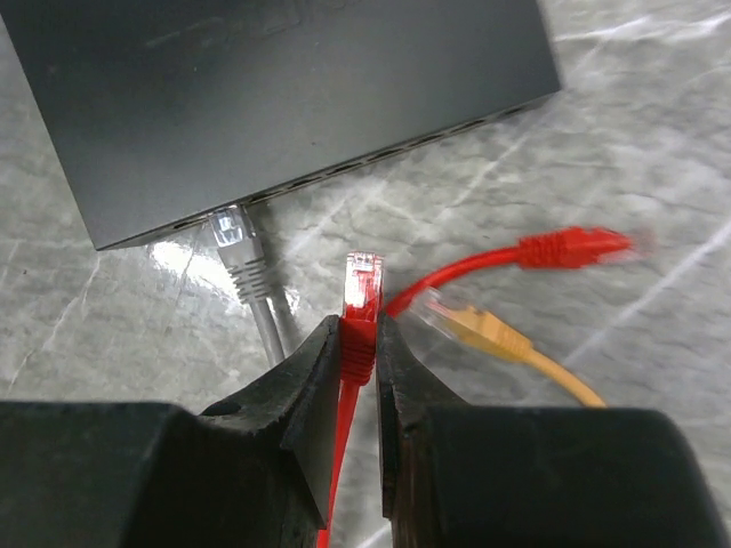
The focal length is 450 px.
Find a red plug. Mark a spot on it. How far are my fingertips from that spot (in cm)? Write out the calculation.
Where the fingertips would meet: pixel (357, 327), depth ~ 14.9 cm
Red plug: pixel (569, 248), depth ~ 15.4 cm
Ahead = object depth - fingertip depth = 15.4 - 14.9 = 0.5 cm
Right of the fingertips ~ 7.2 cm
Down from the fingertips ~ -2.7 cm
Distance = sqrt(ahead**2 + right**2 + down**2) = sqrt(0.5**2 + 7.2**2 + (-2.7)**2) = 7.7 cm
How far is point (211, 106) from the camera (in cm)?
14.0
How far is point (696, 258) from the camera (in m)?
0.16
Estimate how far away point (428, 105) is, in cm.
13.6
